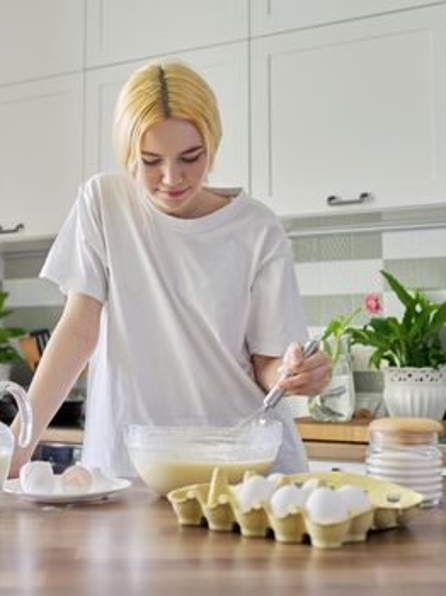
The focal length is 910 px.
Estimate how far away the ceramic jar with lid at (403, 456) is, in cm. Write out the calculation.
Edge pixels: (426, 418), (427, 506)
Actual size ~ 10.6 cm
Apparent size = sqrt((427 - 426)**2 + (506 - 418)**2) = 88 px
Depth = focal length * actual size / apparent size = 910 * 10.6 / 88 = 109.6 cm
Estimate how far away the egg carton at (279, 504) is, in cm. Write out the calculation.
Edge pixels: (166, 497), (423, 500)
Actual size ~ 26.2 cm
Apparent size = sqrt((423 - 166)**2 + (500 - 497)**2) = 257 px
Depth = focal length * actual size / apparent size = 910 * 26.2 / 257 = 92.8 cm
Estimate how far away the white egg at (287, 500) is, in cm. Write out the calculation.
Edge pixels: (269, 500), (304, 500)
Actual size ~ 3.4 cm
Apparent size = 304 - 269 = 35 px
Depth = focal length * actual size / apparent size = 910 * 3.4 / 35 = 88.4 cm
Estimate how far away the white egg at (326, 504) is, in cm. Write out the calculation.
Edge pixels: (304, 505), (348, 506)
Actual size ~ 4.1 cm
Apparent size = sqrt((348 - 304)**2 + (506 - 505)**2) = 44 px
Depth = focal length * actual size / apparent size = 910 * 4.1 / 44 = 84.8 cm
